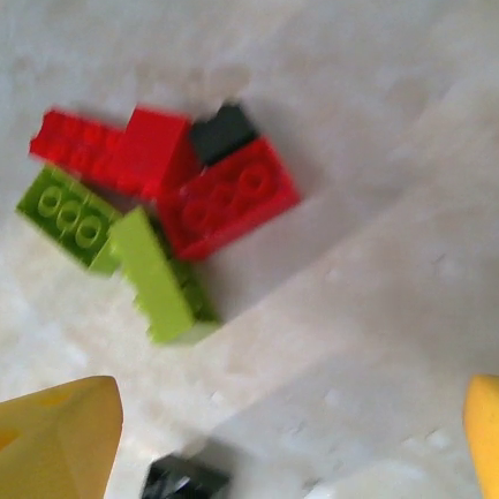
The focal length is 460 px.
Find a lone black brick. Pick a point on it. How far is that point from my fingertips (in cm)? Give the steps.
Where the fingertips would meet: at (293, 398), depth ≈ 9.3 cm
Lone black brick: at (184, 479), depth ≈ 18.9 cm
Forward = object depth - fingertip depth = 18.9 - 9.3 = 9.6 cm
Right of the fingertips ≈ -4.5 cm
Down from the fingertips ≈ 7.1 cm
Straight-line distance = √(forward² + right² + down²) = √(9.6² + (-4.5)² + 7.1²) = 12.8 cm
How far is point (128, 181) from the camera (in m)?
0.22
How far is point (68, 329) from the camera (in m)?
0.24
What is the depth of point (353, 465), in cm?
19.4
